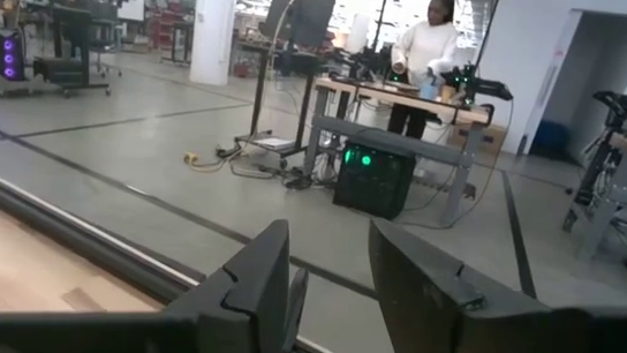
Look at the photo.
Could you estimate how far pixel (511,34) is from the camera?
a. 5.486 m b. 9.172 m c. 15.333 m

a

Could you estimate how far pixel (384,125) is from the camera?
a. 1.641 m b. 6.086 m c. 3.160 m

c

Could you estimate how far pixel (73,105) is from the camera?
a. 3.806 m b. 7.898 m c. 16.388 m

a

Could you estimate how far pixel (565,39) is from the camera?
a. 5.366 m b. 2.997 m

a

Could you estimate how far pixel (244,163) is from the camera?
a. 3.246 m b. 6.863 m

a

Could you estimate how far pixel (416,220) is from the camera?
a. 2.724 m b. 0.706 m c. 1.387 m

a

